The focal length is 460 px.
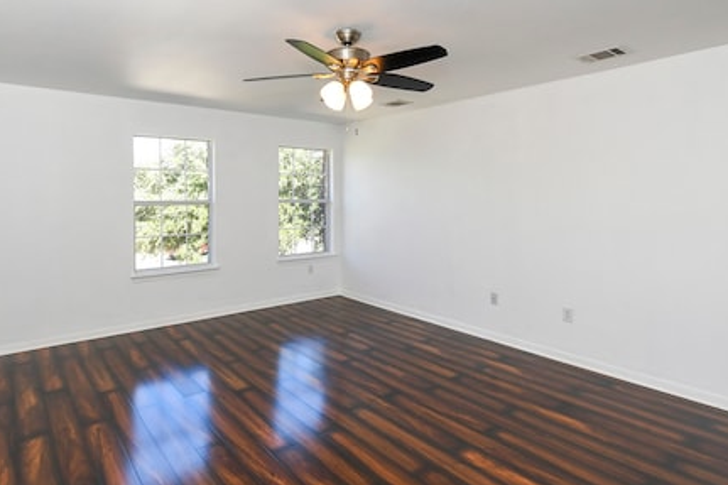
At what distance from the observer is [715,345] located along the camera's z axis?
3.43 m

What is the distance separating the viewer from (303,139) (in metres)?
5.99

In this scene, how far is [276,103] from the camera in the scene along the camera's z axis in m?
4.82

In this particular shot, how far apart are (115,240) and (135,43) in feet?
8.07

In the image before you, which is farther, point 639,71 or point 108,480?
point 639,71

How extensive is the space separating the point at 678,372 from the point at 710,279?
28.5 inches

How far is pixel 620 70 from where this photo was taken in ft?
12.0

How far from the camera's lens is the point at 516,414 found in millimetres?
3223

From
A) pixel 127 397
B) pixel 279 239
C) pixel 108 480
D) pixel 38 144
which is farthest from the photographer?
pixel 279 239

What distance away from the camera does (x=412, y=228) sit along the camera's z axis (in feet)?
18.2

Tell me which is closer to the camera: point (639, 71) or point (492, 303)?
point (639, 71)

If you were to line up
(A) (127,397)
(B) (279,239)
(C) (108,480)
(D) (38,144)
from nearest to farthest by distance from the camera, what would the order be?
(C) (108,480) < (A) (127,397) < (D) (38,144) < (B) (279,239)

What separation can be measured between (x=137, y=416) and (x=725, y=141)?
4.34 metres

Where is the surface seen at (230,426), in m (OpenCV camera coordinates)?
(-0.84, 1.13, 2.93)

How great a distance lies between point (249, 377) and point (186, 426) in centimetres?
81

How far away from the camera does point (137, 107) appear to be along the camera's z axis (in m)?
4.59

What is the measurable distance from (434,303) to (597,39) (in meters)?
3.18

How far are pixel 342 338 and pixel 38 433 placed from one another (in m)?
2.60

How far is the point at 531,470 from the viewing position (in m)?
2.59

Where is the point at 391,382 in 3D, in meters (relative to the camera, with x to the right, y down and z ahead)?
(0.19, 1.06, 3.68)

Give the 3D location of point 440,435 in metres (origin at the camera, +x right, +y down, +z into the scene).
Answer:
(0.44, 1.14, 2.93)

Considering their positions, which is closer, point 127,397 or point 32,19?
point 32,19

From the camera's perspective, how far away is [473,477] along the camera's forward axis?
2518mm
